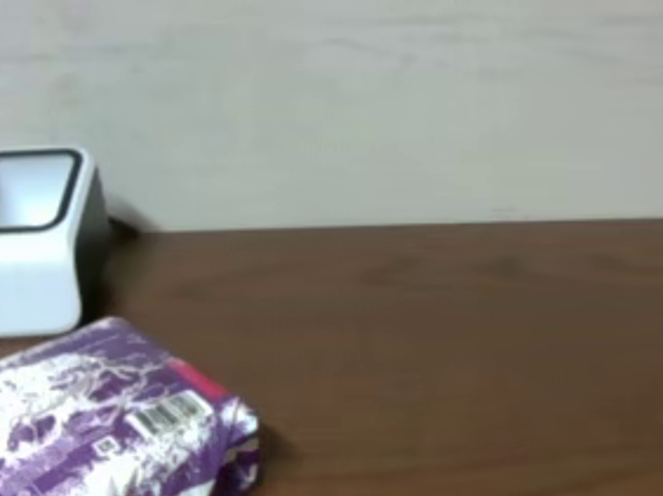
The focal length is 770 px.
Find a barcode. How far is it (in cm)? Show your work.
Pixel: (177, 407)
Endpoints: (137, 427), (202, 400)
Apparent size = √((202 - 137)² + (427 - 400)²) = 70 px
Actual size ≈ 2.8 cm
Depth = focal length × actual size / apparent size = 770 × 2.8 / 70 = 30.8 cm
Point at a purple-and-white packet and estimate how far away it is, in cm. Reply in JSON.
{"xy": [67, 459], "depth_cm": 28.1}
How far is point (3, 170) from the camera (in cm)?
50.1
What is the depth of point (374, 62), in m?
0.548
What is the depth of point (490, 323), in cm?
47.5
